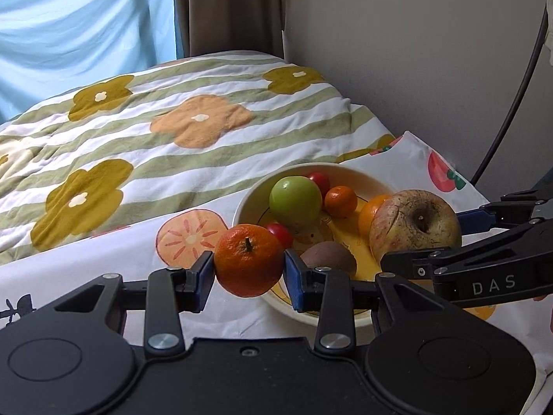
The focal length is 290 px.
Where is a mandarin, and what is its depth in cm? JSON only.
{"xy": [248, 260], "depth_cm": 12.9}
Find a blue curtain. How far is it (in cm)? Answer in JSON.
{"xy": [60, 33], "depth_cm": 103.2}
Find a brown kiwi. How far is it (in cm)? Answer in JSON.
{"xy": [326, 258], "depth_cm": 24.1}
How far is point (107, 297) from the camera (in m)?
0.080
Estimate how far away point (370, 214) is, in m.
0.270
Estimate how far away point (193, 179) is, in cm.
63.9
